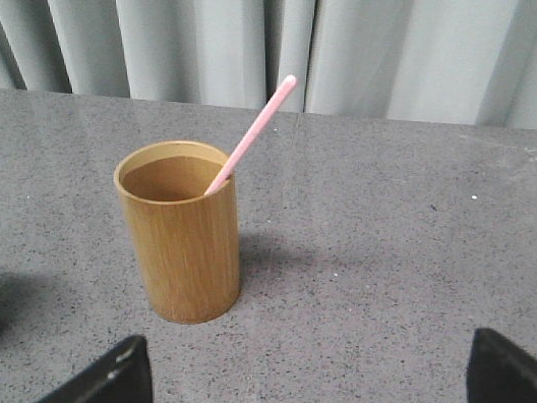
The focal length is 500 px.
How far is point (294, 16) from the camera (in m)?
0.615
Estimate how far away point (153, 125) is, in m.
0.648
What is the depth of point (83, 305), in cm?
42.6
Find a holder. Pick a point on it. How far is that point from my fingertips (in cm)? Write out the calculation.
Where the fingertips would meet: pixel (321, 369), depth ≈ 11.7 cm
Holder: pixel (182, 245), depth ≈ 35.3 cm
Ahead = object depth - fingertip depth = 35.3 - 11.7 = 23.6 cm
Right of the fingertips ≈ -9.2 cm
Down from the fingertips ≈ -2.3 cm
Straight-line distance = √(ahead² + right² + down²) = √(23.6² + (-9.2)² + (-2.3)²) = 25.4 cm
